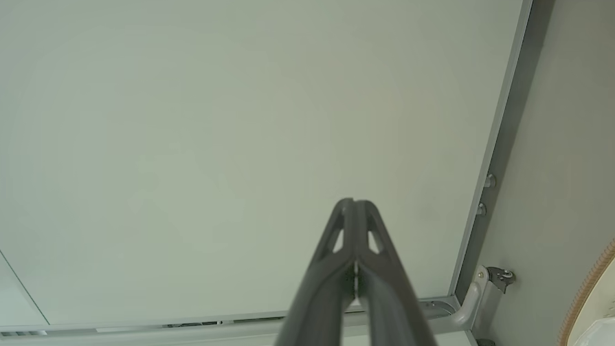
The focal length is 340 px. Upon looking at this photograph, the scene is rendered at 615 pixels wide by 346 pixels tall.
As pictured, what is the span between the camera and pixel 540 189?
0.702 metres

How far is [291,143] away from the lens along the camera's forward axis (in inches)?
30.29

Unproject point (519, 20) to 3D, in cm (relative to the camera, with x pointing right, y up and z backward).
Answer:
(41.3, 29.9, -64.0)

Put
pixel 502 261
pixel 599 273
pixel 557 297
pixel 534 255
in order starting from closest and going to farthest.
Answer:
pixel 599 273
pixel 557 297
pixel 534 255
pixel 502 261

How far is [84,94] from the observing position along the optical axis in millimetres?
690

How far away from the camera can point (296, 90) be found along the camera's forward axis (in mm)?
715

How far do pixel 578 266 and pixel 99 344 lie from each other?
46.71 inches

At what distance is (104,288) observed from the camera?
0.930 m

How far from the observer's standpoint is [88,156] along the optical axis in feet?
2.457

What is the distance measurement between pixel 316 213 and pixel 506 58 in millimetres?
544

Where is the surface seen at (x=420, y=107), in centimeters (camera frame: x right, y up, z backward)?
(24.6, 14.3, -72.8)

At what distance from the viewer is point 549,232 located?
0.666m

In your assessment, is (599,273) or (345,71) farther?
(345,71)

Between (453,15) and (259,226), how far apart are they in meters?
0.628

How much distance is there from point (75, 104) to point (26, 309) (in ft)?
2.135

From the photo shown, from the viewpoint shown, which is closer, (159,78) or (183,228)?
(159,78)

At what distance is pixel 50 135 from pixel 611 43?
41.21 inches

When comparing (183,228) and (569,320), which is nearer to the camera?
(569,320)

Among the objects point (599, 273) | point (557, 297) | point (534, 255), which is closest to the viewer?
point (599, 273)

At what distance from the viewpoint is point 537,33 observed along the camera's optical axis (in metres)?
0.672

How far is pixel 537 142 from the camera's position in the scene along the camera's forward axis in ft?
2.355

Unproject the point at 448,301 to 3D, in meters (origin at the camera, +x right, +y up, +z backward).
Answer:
(0.459, -0.418, -1.028)

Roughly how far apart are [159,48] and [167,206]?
34.2 cm
